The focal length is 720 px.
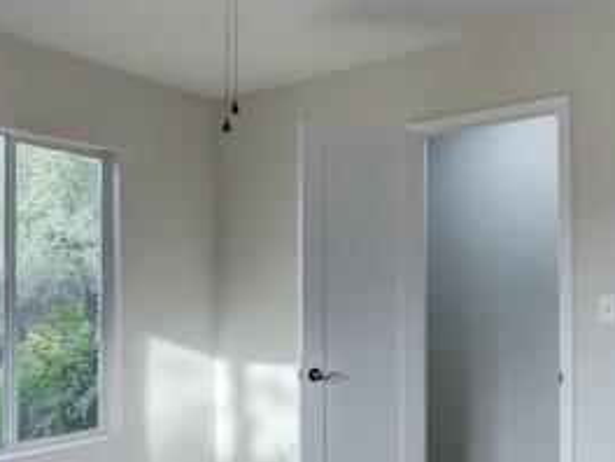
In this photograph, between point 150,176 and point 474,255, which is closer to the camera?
point 150,176

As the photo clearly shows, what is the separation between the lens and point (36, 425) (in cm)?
340

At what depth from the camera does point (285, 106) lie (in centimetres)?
446

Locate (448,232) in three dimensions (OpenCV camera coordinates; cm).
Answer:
(91, 3, 505)

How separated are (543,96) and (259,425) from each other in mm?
2362

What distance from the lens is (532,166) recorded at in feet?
15.9

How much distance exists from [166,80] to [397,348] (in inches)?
79.0

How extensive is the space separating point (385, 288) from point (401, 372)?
436 mm

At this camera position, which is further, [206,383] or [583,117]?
[206,383]

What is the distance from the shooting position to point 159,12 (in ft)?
10.7

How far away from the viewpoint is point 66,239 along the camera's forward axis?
3.66 metres

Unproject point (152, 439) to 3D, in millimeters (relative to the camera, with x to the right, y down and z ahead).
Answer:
(-898, 1207, 3972)

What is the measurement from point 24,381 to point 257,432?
4.97ft

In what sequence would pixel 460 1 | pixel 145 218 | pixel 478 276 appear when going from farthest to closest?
pixel 478 276
pixel 145 218
pixel 460 1

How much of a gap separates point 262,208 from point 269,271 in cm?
39

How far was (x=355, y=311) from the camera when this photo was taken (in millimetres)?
3648

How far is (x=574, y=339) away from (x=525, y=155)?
170 centimetres

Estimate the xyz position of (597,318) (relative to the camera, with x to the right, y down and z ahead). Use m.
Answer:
(1.27, 0.41, 3.43)

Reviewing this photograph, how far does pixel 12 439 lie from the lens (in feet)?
10.7

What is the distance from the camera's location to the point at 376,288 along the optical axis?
3.71 m

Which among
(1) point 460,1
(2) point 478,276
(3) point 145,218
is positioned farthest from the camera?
(2) point 478,276

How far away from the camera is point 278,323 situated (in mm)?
4321
